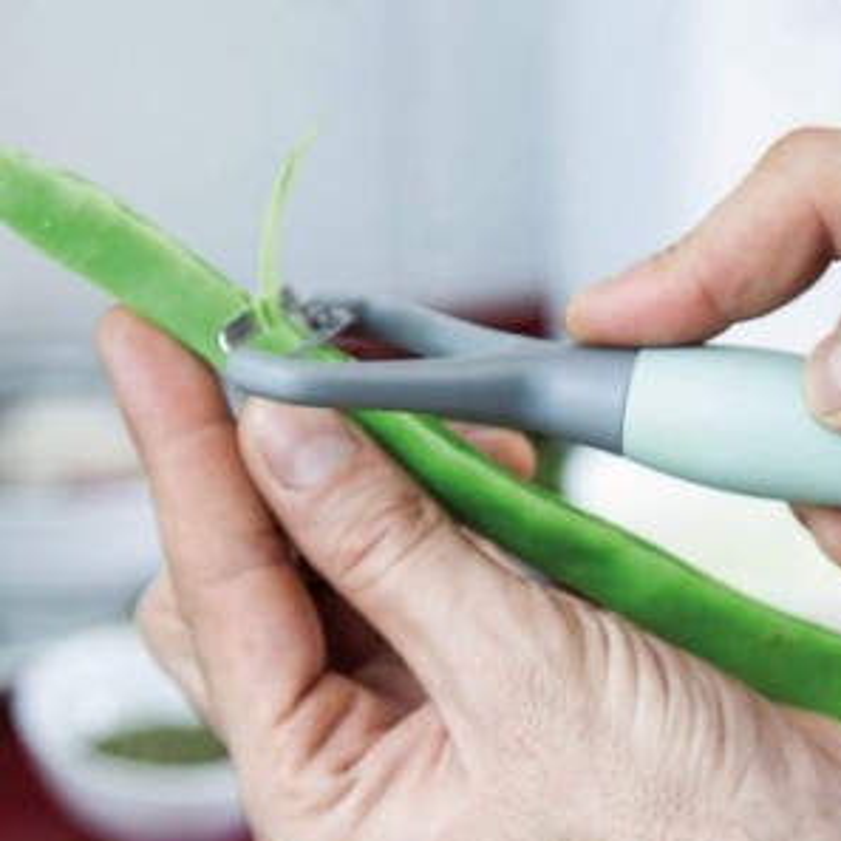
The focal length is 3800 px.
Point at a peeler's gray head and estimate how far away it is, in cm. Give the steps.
Location: (443, 372)
Endpoints: (225, 346), (627, 392)
Span in pixels = √((627 - 225)² + (392 - 346)²) = 405 px
True span ≈ 7.5 cm
Distance from the camera = focal length × true span / span in pixels = 3800 × 7.5 / 405 = 70.4 cm
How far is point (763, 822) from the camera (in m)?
0.772
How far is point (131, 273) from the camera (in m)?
0.739
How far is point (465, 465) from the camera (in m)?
0.753
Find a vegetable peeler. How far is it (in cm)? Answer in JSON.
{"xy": [630, 406], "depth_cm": 70.5}
